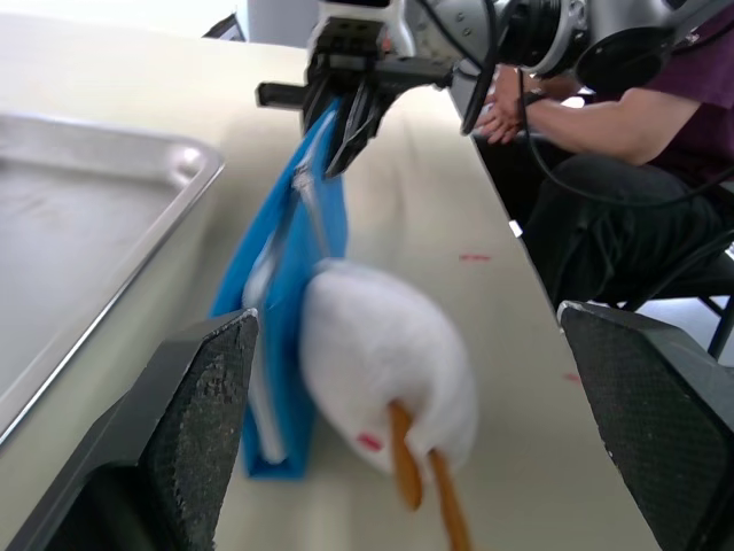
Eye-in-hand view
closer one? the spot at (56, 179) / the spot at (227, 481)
The spot at (227, 481).
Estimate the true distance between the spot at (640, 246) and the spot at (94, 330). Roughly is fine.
77 cm.
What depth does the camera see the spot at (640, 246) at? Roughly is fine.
72 cm.
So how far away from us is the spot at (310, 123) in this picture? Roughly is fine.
24 cm.
